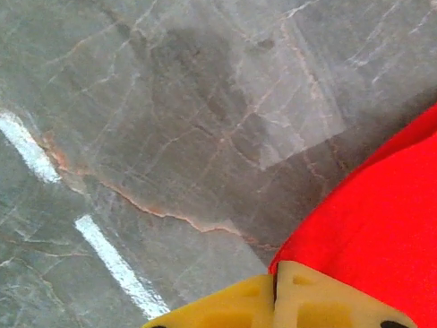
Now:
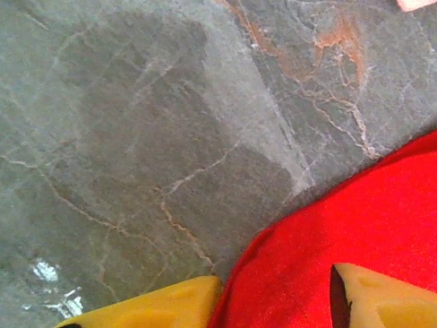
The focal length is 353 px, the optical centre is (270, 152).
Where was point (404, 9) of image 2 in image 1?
out of view
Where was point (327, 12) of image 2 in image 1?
out of view
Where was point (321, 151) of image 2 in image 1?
out of view
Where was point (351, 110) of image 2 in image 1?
out of view
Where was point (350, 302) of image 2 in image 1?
on the gripper
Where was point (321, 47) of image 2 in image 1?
out of view
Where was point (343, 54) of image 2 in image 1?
out of view
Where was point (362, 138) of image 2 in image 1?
out of view
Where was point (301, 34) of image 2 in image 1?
out of view
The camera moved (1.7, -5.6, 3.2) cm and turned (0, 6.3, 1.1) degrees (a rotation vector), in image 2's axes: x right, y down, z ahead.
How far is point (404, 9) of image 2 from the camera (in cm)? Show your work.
Match in image 1: out of view, so can't triangulate
Depth ≈ 9.3 cm
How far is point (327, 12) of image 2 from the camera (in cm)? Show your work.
Match in image 1: out of view, so can't triangulate
Depth ≈ 9.1 cm
